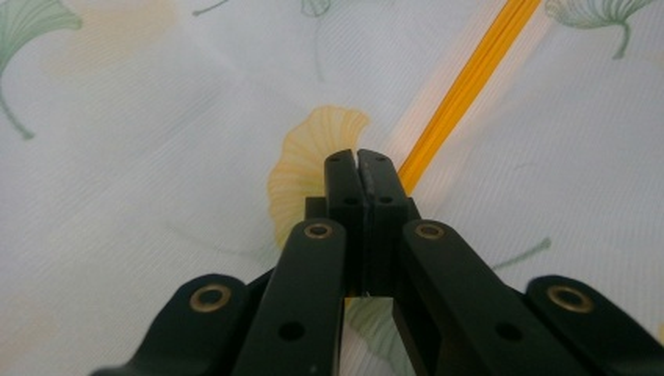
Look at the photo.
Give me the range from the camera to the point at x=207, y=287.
It's 0.063 m away.

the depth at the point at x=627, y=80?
0.126 m.

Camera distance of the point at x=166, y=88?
Approximately 0.123 m.

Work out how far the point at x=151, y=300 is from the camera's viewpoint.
Depth: 0.099 m.

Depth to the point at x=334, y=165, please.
The camera is 0.096 m from the point at x=334, y=165.

